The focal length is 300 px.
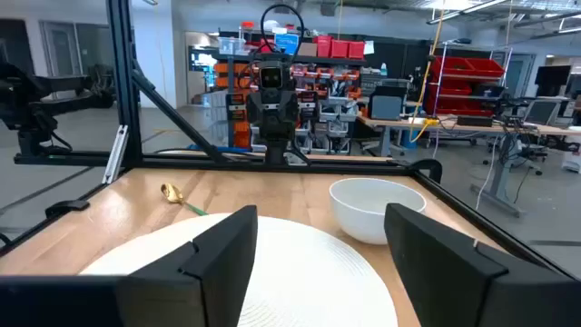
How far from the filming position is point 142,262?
1.203 ft

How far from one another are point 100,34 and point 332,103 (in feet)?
13.840

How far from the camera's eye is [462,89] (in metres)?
3.834

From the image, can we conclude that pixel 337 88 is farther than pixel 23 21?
No

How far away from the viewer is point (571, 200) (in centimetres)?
286.1

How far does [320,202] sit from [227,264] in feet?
1.712

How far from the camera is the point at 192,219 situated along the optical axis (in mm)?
483

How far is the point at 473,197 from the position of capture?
2.733m

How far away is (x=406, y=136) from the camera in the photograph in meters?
4.061

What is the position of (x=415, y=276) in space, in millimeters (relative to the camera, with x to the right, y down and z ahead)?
(36, 32, 84)

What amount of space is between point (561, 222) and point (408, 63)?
269.3 cm

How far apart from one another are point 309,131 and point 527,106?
2.959 metres

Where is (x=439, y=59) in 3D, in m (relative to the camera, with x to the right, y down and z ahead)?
(1.879, -1.337, 3.685)

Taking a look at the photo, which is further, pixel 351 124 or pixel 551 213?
pixel 551 213

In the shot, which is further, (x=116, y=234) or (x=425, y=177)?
(x=425, y=177)

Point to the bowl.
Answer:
(377, 209)

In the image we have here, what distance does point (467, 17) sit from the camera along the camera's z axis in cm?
445.3

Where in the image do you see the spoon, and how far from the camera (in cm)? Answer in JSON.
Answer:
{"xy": [173, 193], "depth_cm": 55.3}

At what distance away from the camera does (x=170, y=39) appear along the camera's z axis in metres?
4.701
